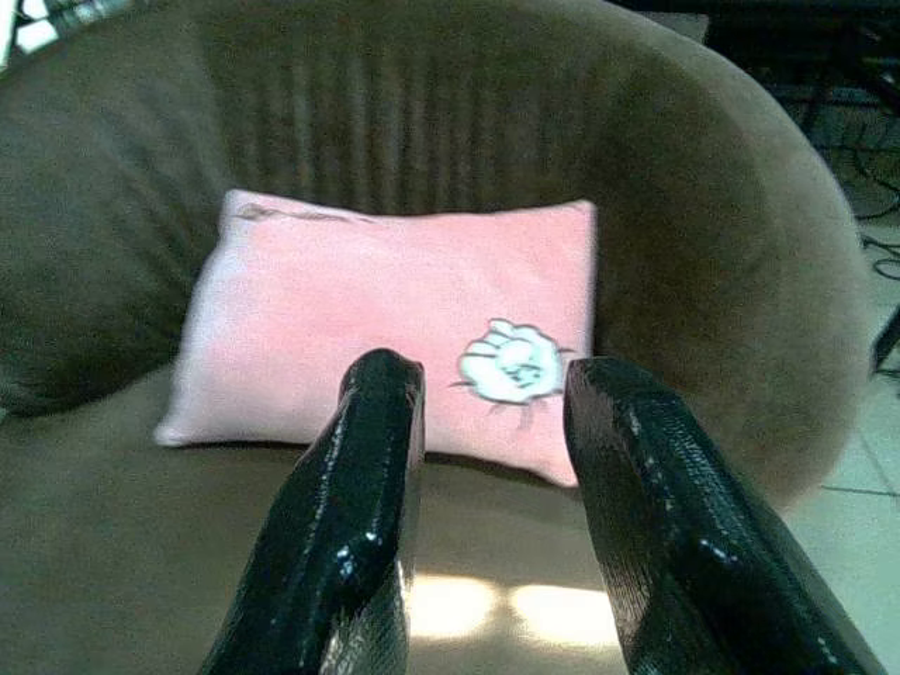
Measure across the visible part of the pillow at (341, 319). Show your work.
True span ≈ 36.6 cm
Edge pixels: (191, 304), (590, 346)
Span in the image = √((590 − 191)² + (346 − 304)²) = 401 px
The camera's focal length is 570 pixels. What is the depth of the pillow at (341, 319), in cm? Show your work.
Depth = focal length × true span / span in the image = 570 × 36.6 / 401 = 52.0 cm
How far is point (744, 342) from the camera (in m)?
0.440
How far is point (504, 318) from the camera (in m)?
0.482
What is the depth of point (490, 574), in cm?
45.5
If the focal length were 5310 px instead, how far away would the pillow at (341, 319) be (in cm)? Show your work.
Depth = focal length × true span / span in the image = 5310 × 36.6 / 401 = 484.7 cm
